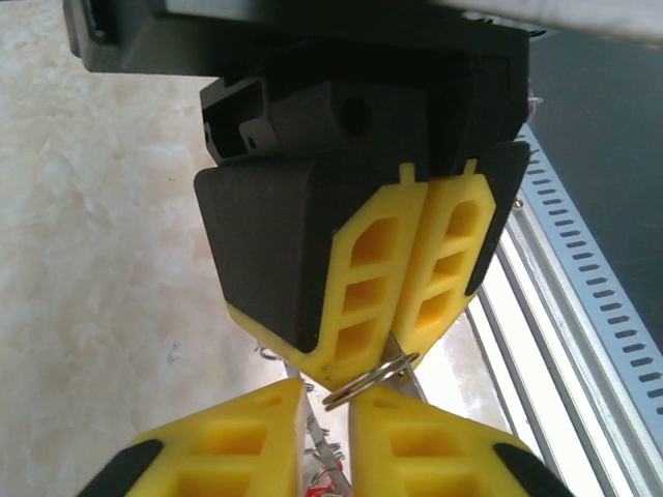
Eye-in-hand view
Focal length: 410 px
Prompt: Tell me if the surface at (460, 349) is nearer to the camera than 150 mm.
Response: no

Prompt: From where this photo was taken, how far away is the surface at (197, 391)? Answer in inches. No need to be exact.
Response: 11 in

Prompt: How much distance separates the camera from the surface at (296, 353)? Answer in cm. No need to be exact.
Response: 8 cm

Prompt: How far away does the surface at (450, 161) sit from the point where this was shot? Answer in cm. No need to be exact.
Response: 8 cm

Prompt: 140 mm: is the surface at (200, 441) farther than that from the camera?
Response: no

